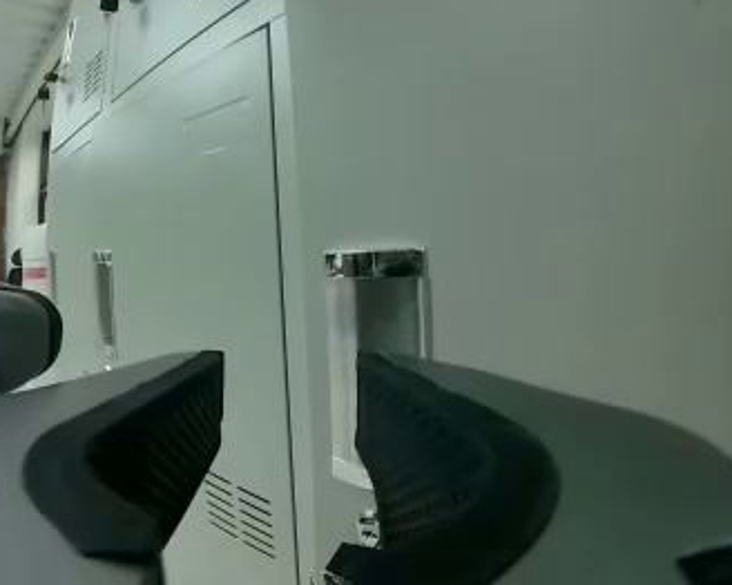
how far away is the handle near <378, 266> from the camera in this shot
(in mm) 143 mm
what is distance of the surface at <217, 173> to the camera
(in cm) 19 cm
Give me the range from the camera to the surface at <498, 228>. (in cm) 13 cm
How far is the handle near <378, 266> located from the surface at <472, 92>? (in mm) 81 mm
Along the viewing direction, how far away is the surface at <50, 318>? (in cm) 6 cm
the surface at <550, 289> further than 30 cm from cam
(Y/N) N
